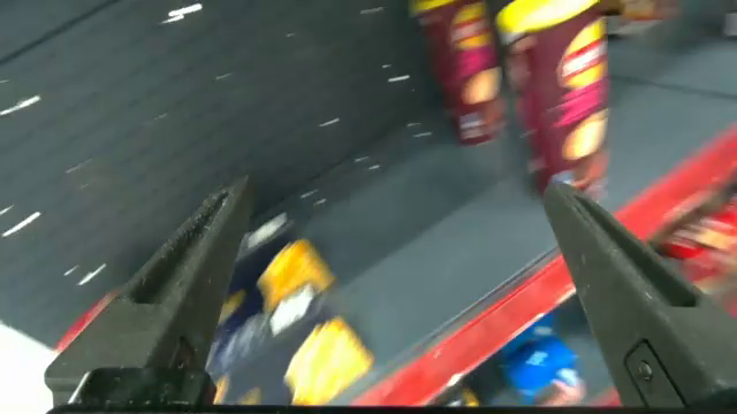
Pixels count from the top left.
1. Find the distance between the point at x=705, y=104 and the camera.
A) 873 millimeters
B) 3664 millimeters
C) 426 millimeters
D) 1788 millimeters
C
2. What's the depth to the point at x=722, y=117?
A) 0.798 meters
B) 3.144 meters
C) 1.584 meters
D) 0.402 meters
D
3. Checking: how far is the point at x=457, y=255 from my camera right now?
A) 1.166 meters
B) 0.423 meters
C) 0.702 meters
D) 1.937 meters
B
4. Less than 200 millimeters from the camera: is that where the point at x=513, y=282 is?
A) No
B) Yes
A
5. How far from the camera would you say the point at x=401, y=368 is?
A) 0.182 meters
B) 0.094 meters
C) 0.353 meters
C
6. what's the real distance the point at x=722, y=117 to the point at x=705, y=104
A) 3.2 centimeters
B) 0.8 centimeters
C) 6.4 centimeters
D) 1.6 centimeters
A
